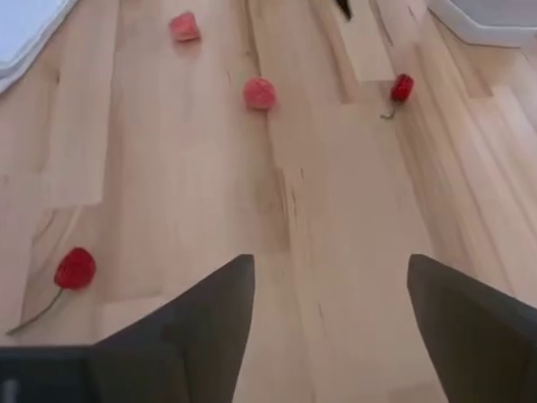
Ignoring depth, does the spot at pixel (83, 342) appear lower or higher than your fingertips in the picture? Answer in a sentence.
In the picture, the spot at pixel (83, 342) appears lower than the fingertips.
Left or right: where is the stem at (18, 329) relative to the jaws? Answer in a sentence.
Relative to my fingers, the stem at (18, 329) is on my left.
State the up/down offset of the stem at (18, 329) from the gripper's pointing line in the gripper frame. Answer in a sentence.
In the gripper frame, the vertical correction needed to align with the stem at (18, 329) is 10.6 cm down.
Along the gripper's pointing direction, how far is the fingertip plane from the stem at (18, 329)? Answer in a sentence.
To be level with the stem at (18, 329), the gripper must still advance 9.6 cm.
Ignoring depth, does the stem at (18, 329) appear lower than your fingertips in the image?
Yes.
